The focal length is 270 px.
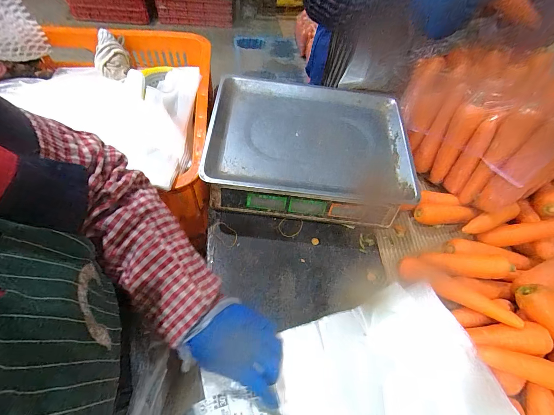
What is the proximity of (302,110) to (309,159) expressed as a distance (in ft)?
0.382

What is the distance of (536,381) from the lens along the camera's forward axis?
0.319m

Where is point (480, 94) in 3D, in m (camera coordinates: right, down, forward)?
(0.301, -0.167, 0.400)

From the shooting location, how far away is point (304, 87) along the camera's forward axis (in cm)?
51.2

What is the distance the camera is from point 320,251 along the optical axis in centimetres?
46.6

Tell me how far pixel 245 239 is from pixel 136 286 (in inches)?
8.12

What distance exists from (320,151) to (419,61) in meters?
0.304

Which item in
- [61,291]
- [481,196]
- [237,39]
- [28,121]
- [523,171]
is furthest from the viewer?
[237,39]

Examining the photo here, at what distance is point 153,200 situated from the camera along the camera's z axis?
31.9cm

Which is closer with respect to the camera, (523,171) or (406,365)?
(406,365)

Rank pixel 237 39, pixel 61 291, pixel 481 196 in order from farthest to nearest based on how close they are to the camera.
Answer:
pixel 237 39, pixel 481 196, pixel 61 291

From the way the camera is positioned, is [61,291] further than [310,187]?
No

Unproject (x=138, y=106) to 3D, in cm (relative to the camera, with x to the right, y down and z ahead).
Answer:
(-25.5, -18.5, 49.7)

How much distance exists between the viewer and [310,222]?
48.8 centimetres

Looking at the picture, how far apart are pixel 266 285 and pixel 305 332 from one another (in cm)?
9.1

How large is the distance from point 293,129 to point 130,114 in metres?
0.306

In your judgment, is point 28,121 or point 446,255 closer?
point 28,121

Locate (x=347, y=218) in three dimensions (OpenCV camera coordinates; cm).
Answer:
(12.1, 1.8, 46.6)

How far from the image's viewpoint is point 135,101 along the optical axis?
500 millimetres

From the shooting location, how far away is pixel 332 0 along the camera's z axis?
516 millimetres

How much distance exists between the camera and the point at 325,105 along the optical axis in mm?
513

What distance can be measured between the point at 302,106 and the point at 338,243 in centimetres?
26.3

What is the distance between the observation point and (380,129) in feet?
1.589
